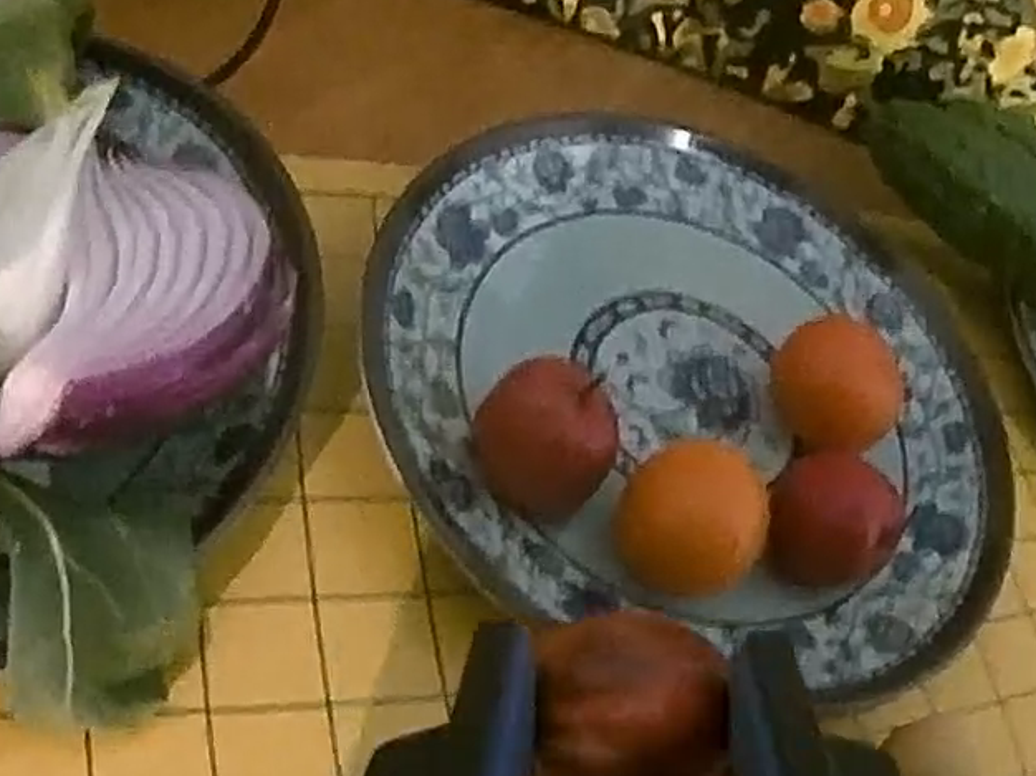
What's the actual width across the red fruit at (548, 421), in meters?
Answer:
0.029 m
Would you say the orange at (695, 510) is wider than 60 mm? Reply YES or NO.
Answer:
NO
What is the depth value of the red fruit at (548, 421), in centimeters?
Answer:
20.3 cm
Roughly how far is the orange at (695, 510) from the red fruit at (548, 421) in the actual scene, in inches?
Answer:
1.4 in
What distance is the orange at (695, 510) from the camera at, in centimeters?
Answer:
20.5 cm
